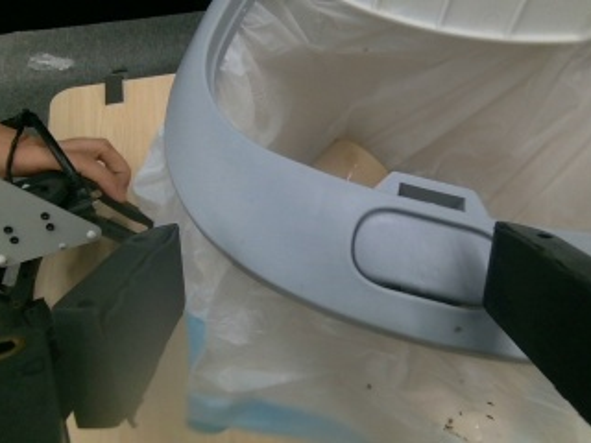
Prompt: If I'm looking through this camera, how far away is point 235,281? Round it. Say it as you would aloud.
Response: Five inches

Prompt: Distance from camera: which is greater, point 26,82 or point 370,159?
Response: Point 26,82

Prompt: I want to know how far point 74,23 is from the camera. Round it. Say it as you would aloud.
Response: Fifty-one inches

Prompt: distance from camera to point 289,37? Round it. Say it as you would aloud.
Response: Eight inches

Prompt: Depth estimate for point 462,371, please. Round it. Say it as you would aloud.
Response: Five inches

